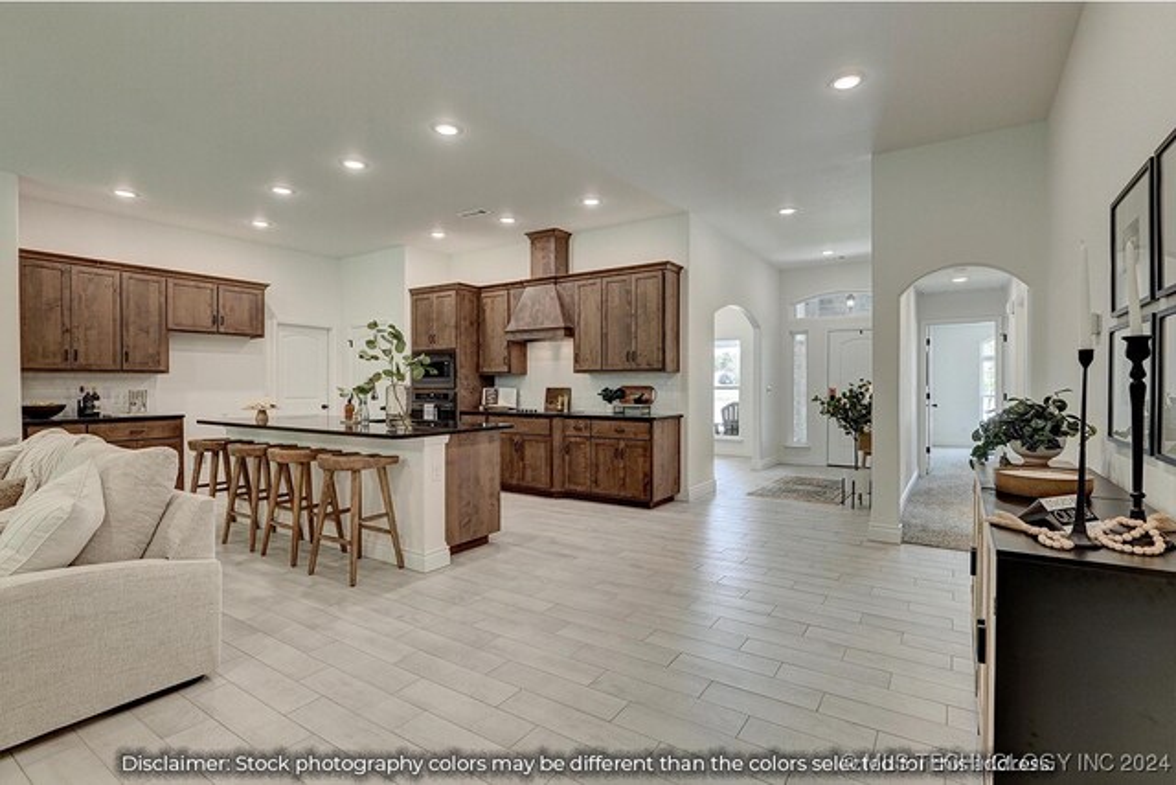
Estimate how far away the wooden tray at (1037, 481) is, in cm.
207.0
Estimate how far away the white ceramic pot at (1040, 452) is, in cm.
243.8
